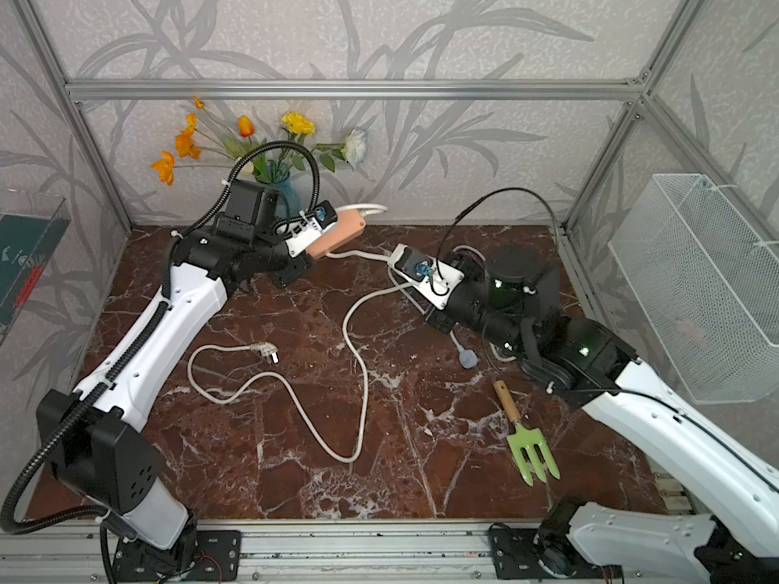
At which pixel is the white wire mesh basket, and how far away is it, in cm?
(738, 334), 62.6 cm
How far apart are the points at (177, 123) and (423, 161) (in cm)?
58.2
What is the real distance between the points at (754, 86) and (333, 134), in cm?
74.6
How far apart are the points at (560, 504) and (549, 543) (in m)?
0.058
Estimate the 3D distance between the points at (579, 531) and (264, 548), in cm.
47.8
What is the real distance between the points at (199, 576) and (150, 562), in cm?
8.5
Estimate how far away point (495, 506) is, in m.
0.805
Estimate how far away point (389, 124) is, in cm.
105.3
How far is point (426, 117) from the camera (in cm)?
103.8
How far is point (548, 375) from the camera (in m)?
0.465
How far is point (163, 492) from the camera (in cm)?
58.3
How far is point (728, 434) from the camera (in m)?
0.788
